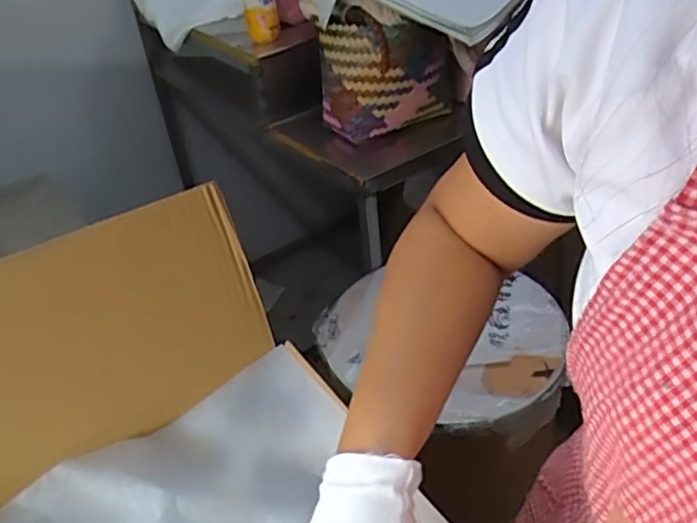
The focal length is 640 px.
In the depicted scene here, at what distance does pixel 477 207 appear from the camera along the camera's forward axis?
42.5 centimetres

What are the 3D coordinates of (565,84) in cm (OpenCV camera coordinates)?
(9.0, -7.4, 26.5)

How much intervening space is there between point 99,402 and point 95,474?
50mm

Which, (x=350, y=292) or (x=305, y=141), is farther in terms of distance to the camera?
(x=305, y=141)

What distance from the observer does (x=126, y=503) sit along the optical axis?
443 millimetres

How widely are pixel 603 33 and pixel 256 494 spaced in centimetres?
36.4

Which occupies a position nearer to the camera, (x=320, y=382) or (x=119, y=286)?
(x=119, y=286)

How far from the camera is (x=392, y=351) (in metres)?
0.349

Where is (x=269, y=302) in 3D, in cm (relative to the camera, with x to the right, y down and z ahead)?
(-24.9, 13.0, 203.1)

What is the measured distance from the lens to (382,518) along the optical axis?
0.965 feet

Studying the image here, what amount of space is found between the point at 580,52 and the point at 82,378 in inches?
15.43

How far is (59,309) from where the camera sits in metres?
0.442

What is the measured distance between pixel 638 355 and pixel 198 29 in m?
1.353

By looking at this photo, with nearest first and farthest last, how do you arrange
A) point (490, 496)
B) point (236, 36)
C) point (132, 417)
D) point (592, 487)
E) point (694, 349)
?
point (694, 349) < point (592, 487) < point (132, 417) < point (490, 496) < point (236, 36)

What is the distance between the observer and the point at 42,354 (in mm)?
446

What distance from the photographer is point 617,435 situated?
24.6 centimetres

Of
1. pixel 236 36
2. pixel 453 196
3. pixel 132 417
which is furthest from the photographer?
pixel 236 36

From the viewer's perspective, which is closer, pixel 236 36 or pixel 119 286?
pixel 119 286

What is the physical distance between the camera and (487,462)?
95.5 centimetres

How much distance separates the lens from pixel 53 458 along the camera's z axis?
46.4 cm

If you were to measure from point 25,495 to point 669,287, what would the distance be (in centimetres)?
44.2

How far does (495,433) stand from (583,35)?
730 mm

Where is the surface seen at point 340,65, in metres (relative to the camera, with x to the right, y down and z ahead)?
(-0.014, -0.339, 1.112)
